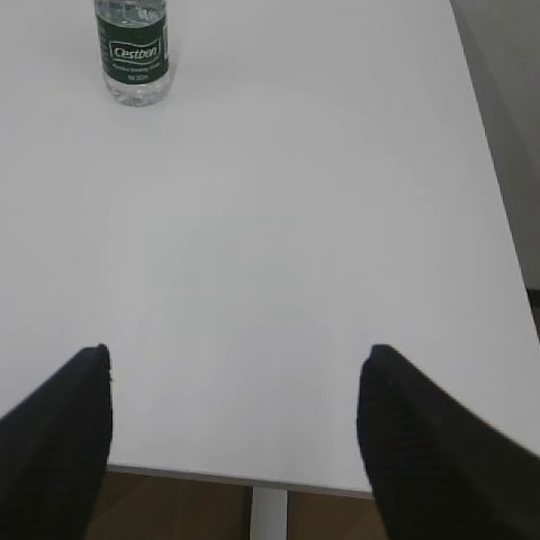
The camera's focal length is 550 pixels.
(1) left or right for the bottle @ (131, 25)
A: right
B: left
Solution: B
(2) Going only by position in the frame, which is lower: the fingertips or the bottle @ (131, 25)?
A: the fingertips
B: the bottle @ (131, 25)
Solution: A
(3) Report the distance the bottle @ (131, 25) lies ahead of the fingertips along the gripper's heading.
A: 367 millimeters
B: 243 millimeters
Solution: A
